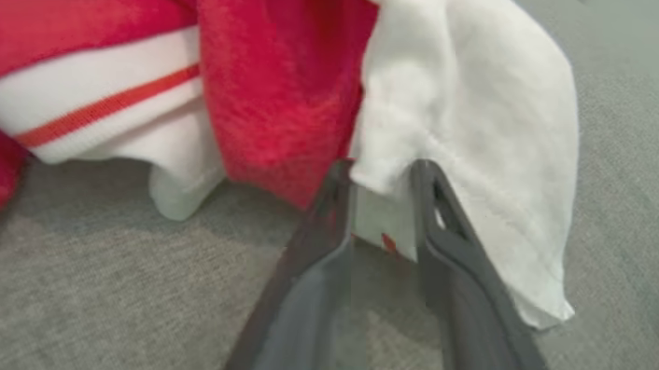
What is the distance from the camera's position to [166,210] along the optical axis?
12.3cm

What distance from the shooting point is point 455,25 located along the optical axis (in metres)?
0.097

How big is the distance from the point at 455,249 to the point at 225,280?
0.221 feet

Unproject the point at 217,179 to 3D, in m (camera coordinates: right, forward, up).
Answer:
(-0.029, 0.124, 0.002)

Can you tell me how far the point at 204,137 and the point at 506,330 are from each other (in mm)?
80

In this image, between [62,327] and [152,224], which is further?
[152,224]

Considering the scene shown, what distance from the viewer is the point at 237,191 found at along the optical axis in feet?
0.456

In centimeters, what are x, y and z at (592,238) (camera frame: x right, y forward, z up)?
(12.4, 20.9, -2.6)

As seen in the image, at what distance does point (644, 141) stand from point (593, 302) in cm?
19.0

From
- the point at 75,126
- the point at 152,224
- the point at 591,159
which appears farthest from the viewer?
the point at 591,159

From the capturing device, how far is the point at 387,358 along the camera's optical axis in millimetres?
131

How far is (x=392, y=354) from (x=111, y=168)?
0.306 feet

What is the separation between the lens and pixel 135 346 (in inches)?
4.22

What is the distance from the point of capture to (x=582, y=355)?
0.167 meters

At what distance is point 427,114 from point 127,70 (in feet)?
0.216

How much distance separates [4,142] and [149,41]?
0.041 meters

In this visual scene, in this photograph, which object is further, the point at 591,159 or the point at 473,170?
the point at 591,159

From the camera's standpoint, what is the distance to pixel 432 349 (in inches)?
5.45

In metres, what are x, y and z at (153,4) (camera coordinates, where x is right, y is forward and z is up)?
(-0.041, 0.107, 0.043)

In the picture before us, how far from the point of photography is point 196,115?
11.1 cm

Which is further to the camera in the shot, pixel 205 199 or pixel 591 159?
pixel 591 159

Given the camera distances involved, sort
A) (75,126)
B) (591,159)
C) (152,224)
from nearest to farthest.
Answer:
(75,126) → (152,224) → (591,159)

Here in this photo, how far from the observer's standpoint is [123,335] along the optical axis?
107mm
